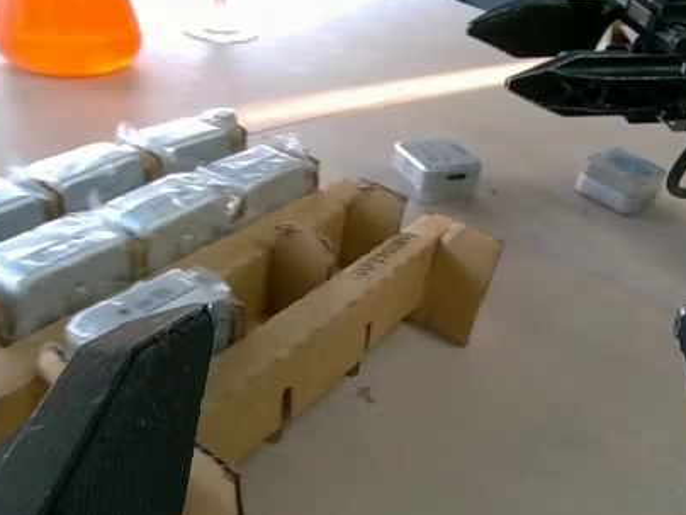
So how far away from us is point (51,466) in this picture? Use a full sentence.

The distance from the camera to point (51,466) is 2.4 in.

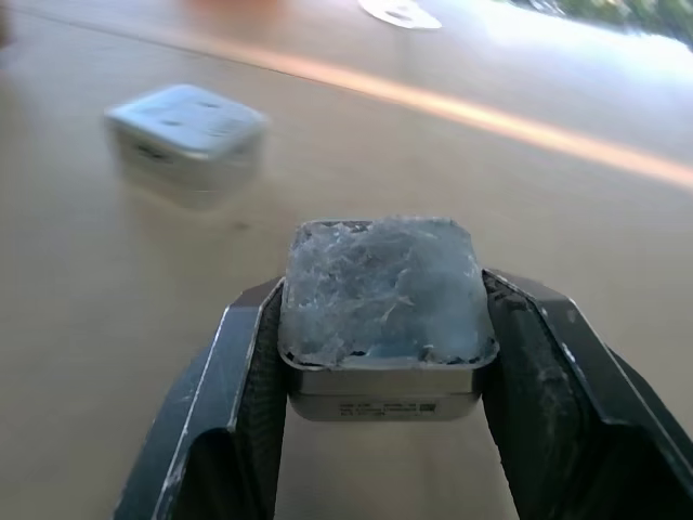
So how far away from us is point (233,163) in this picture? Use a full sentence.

The distance from the camera to point (233,163) is 6.0 in.

